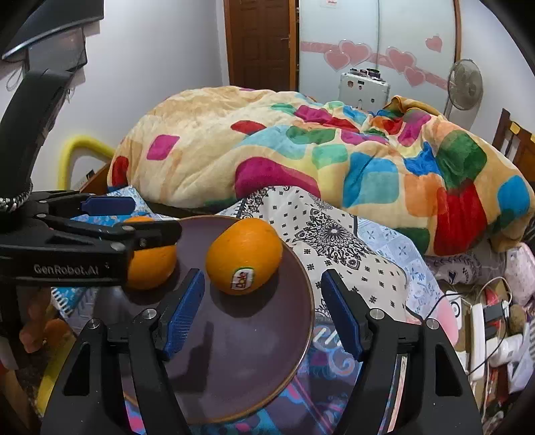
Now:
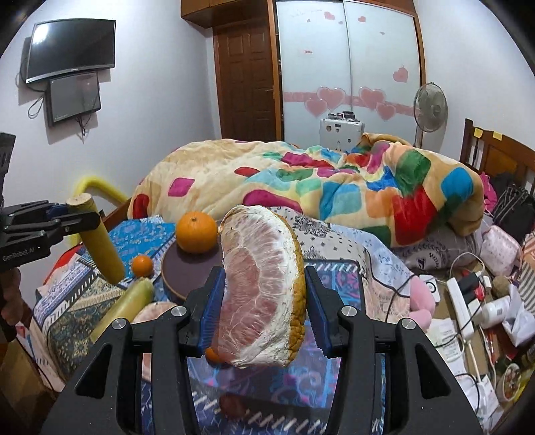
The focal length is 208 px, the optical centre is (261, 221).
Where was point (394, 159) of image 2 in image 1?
[437, 137]
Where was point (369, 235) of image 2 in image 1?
[404, 239]
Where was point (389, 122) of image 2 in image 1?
[416, 89]
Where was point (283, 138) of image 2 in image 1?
[297, 89]
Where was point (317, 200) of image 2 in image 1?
[341, 178]
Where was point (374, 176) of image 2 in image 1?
[409, 151]
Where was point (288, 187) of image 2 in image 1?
[301, 153]
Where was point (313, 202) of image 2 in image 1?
[336, 182]
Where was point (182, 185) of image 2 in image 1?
[163, 144]
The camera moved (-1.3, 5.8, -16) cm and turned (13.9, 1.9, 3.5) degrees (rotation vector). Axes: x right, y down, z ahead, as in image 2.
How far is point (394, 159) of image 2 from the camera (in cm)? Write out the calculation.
Same point in image 1: (437, 137)
Lens distortion: too large to triangulate
Depth ≈ 59.2 cm
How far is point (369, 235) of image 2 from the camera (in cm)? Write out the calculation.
Same point in image 1: (404, 239)
Lens distortion: too large to triangulate
Depth ≈ 46.3 cm
